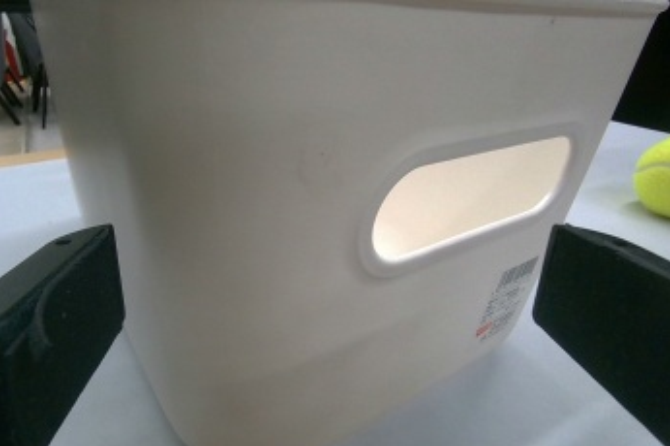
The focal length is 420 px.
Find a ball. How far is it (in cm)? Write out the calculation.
Location: (669, 175)
Endpoints: (663, 140), (663, 216)
Size in pixels = 216 - 140 = 76 px
Actual size ≈ 6.0 cm
Distance = focal length × actual size / size in pixels = 420 × 6.0 / 76 = 33.2 cm
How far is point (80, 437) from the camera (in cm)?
17.2
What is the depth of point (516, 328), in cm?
22.6
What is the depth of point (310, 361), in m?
0.130
